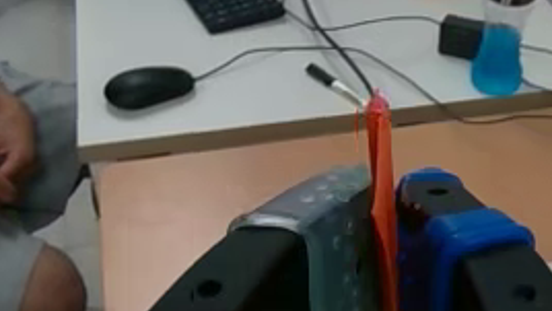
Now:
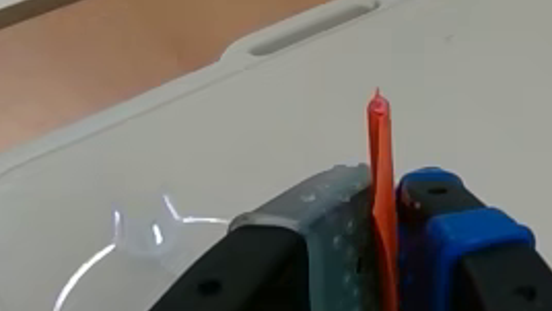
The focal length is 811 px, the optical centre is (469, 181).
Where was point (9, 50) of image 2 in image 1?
[213, 174]
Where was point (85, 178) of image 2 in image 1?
out of view
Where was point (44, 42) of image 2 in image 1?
[247, 174]
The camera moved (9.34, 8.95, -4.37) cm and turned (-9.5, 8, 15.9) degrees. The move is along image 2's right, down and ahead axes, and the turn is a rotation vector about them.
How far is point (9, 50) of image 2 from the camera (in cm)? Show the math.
In image 1: (213, 174)
Lens distortion: too large to triangulate
Depth: about 89.0 cm
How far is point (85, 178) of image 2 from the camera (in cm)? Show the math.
In image 1: out of view, so can't triangulate
Depth: about 48.3 cm
